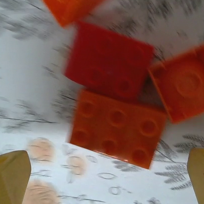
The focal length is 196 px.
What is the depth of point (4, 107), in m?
0.135
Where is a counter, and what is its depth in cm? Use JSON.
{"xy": [5, 80], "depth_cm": 13.3}
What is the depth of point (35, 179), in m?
0.137
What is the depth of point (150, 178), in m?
0.123
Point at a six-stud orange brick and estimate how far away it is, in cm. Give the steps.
Position in the image: (117, 127)
Edge pixels: (74, 113), (158, 141)
Apparent size = sqrt((158 - 74)**2 + (141 - 113)**2) = 89 px
Physical size ~ 4.6 cm
Distance from the camera = focal length * physical size / apparent size = 196 * 4.6 / 89 = 10.1 cm
